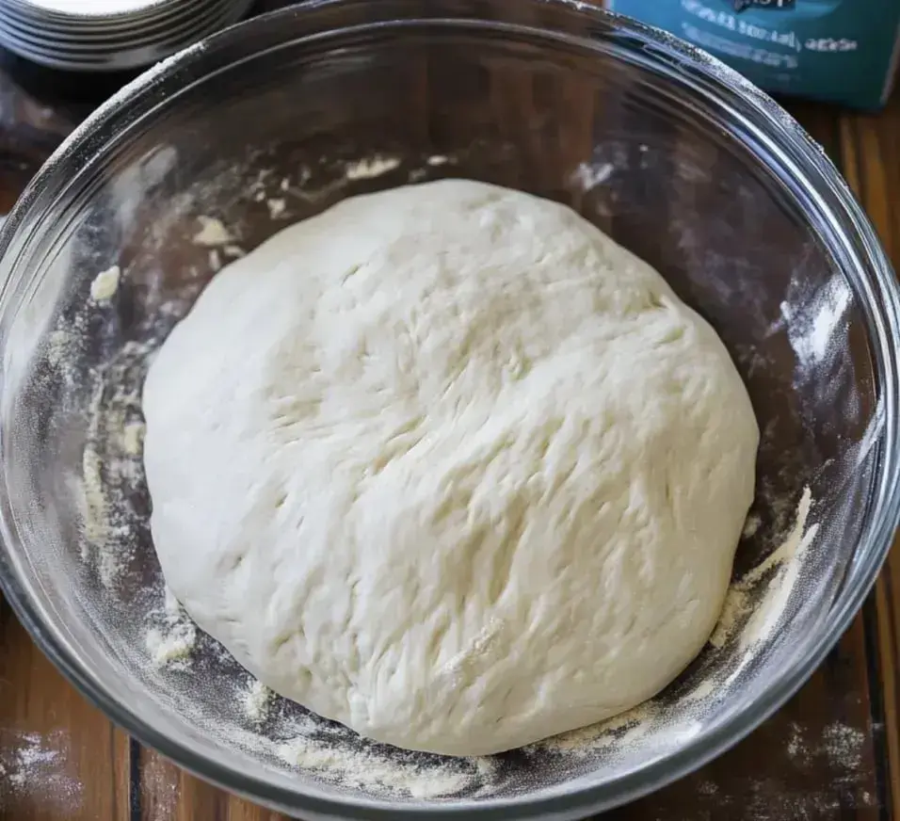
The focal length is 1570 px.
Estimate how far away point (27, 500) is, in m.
0.50
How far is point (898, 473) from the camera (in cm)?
47.1
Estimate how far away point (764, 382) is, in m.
0.54
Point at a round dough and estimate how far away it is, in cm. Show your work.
Location: (449, 468)
Opposite edges: (143, 397), (736, 539)
Size in pixels = √((736 − 143)² + (539 − 397)²) = 610 px
Real size ≈ 19.0 cm
Depth = focal length × real size ÷ size in pixels = 1570 × 19.0 ÷ 610 = 48.9 cm
